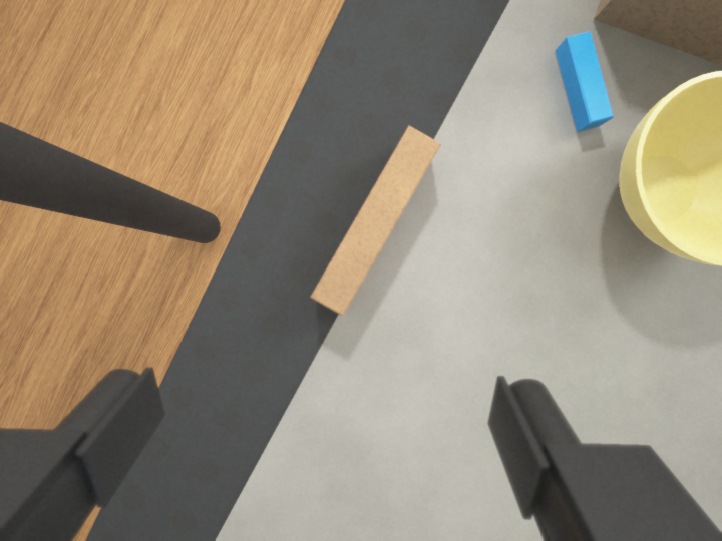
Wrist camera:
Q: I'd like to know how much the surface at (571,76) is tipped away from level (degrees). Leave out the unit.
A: 90
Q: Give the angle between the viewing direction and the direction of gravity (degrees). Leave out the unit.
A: 1
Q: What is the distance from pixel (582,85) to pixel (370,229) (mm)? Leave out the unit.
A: 147
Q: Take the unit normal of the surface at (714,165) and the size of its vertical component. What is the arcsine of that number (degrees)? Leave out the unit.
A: 44
